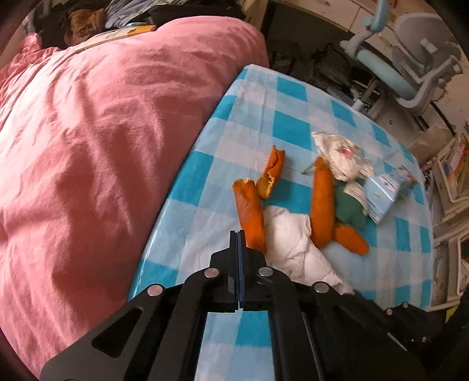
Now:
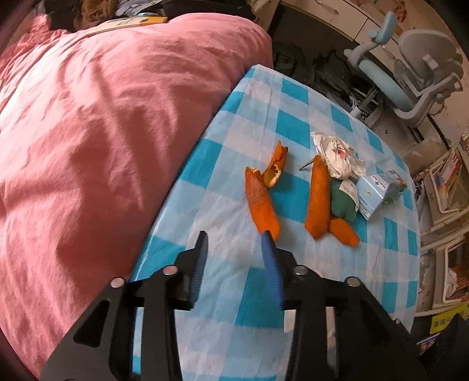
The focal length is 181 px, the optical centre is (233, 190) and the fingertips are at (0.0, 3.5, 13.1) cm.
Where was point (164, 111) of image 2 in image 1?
[149, 126]
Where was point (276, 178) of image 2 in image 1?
[270, 187]
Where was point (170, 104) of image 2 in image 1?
[154, 118]
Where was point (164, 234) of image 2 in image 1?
[155, 258]
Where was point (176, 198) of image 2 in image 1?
[166, 219]
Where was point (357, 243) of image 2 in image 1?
[366, 250]
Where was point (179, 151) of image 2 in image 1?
[167, 168]
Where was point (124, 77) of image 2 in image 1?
[107, 94]
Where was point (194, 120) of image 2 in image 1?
[182, 133]
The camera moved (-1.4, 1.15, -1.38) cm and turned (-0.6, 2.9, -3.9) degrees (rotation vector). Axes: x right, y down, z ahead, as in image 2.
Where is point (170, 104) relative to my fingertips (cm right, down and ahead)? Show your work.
Same point in image 1: (154, 118)
Lens distortion: large, but it mostly cancels out here
Without the rotation = (154, 118) rotated by (0.6, -2.9, 3.9) degrees = (148, 108)
Disparity in x = 148 - 170 = -22 px
Pixels from centre = 148 - 233 = -85 px
Depth = (focal length × move right - pixels from centre × move ahead) / disparity = (181 × (-1.4) - (-85) × (-1.38)) / (-22) = (-253.4 - 117.3) / (-22) = -370.7 / (-22) = 16.8 cm
Right of the camera ≈ -6.7 cm
Down from the camera ≈ -9.1 cm
Offset = (right, down, depth) - fingertips = (-6.7, -9.1, 16.8) - (0.0, 3.5, 13.1) = (-6.7, -12.6, 3.7) cm
If I closed now, would that point be between the fingertips? no
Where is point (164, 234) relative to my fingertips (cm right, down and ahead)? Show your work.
Same point in image 1: (155, 258)
Lens distortion: too large to triangulate
Depth ≈ 13.6 cm
Right of the camera ≈ -5.6 cm
Down from the camera ≈ 3.5 cm
Offset = (right, down, depth) - fingertips = (-5.6, 3.5, 13.6) - (0.0, 3.5, 13.1) = (-5.6, 0.0, 0.5) cm
If I closed now, would that point be between the fingertips? no
